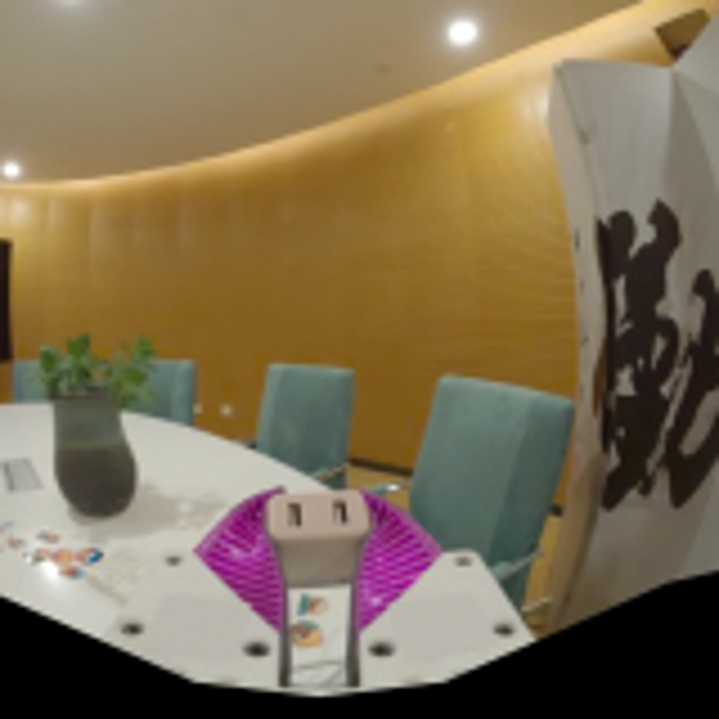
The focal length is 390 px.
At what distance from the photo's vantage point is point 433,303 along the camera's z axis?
99.14 inches

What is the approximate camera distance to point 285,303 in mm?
3235

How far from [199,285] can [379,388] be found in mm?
1914

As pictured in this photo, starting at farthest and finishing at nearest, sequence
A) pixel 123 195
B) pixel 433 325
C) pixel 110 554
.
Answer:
pixel 123 195 > pixel 433 325 > pixel 110 554

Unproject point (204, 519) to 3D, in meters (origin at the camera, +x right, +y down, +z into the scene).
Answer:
(-0.319, 0.344, 0.739)

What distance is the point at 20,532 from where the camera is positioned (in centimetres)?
50.7

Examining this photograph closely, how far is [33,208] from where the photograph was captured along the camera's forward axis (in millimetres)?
2703

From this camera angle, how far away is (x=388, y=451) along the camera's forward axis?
2.885 metres

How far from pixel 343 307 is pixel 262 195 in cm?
133.6

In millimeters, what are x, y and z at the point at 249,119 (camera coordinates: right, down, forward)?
(-790, -1807, 2474)

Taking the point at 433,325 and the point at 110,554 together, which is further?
the point at 433,325

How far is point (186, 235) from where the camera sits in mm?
3313

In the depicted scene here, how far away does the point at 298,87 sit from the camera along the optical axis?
2.117 meters

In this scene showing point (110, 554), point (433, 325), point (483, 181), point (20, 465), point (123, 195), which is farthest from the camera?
point (123, 195)

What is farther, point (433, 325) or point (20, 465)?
point (433, 325)

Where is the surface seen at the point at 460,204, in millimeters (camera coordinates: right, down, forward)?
(657, -964, 2295)

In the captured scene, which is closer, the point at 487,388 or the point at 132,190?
the point at 487,388

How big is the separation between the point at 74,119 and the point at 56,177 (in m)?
1.235

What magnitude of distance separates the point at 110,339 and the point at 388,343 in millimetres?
2607

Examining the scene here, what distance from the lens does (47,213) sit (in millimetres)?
2794

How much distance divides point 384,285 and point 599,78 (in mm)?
2130

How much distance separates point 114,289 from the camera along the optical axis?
3199 millimetres

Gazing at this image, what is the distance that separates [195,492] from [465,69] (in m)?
2.636
